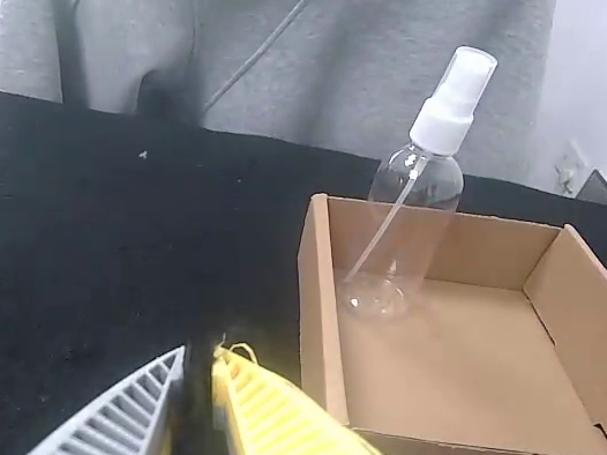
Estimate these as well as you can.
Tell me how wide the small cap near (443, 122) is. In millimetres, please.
19 mm, roughly.

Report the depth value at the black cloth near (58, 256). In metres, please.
Around 0.324 m.

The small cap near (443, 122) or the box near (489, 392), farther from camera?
Probably the box.

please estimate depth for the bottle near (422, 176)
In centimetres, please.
Close to 25.3 cm.

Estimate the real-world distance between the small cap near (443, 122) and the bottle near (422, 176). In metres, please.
0.027 m or so.

